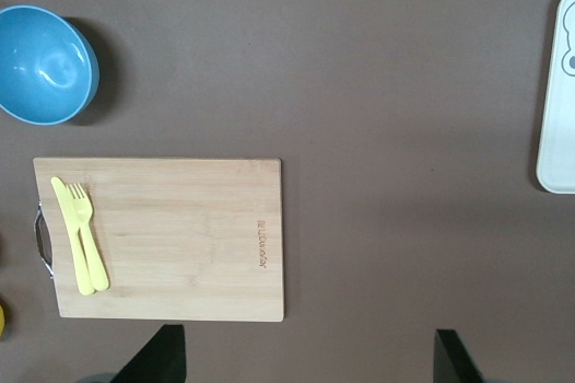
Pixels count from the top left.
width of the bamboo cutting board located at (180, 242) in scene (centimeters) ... 32.9
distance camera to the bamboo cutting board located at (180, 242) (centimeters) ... 58.8
